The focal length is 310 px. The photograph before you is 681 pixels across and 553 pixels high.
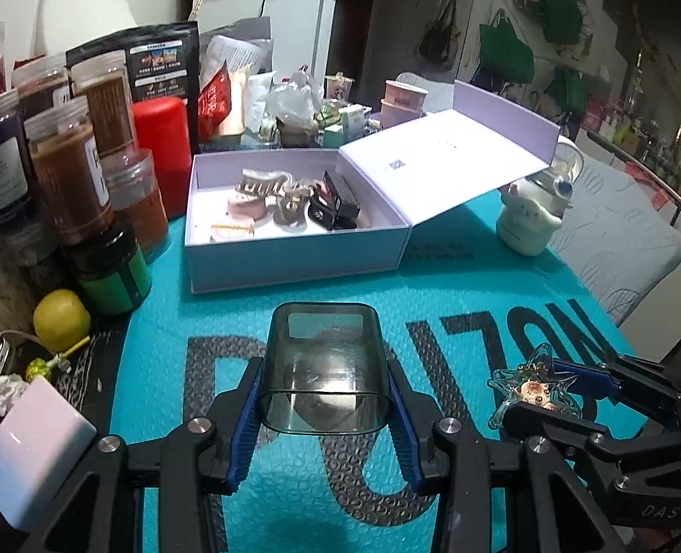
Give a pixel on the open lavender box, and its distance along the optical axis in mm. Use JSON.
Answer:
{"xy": [296, 256], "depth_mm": 291}

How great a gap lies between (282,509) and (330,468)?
0.04 meters

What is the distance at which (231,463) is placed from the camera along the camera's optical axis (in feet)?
0.22

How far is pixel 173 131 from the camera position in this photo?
0.998ft

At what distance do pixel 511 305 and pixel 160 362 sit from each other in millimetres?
381

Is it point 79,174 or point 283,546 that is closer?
point 283,546

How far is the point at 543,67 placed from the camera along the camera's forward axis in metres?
1.62

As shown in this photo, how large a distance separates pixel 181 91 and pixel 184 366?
40.5 cm

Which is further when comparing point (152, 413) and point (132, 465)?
point (152, 413)

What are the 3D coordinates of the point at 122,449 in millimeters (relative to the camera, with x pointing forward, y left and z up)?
(59, 57, -46)

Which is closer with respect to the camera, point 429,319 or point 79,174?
point 79,174

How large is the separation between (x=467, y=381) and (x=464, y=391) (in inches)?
0.41

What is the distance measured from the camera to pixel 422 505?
0.17m

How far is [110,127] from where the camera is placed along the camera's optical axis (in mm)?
213

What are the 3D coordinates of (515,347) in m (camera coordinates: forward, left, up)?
(0.291, -0.189, -0.075)

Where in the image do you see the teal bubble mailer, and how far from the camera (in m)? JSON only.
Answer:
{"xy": [499, 296], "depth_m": 0.350}

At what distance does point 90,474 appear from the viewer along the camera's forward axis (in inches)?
1.80

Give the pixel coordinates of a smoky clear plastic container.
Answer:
(326, 374)

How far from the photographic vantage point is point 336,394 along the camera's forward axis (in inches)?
3.67

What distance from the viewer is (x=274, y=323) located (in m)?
0.11
